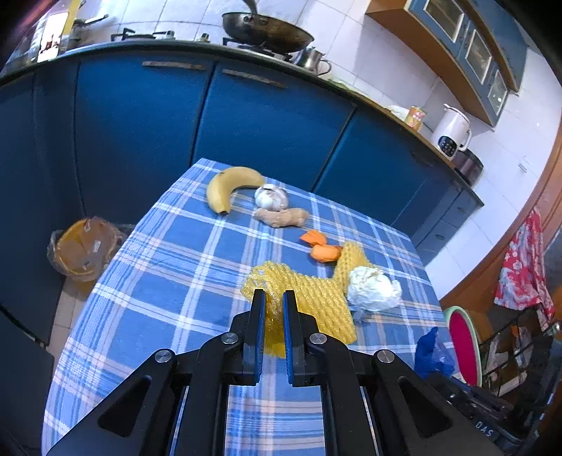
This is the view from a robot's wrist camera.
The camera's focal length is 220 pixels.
1. Looking at this photo, what's the depth of the ginger root @ column 295, row 216? Round it.
About 34cm.
2. Looking at this photo, what's the depth of the yellow banana? Round it.
About 35cm.
3. Looking at this photo, what's the depth of the garlic bulb @ column 270, row 196? Round it.
About 34cm.
4. Estimate the garlic bulb @ column 270, row 196's real width, not how big it looks in the image. Round it.
About 6cm.
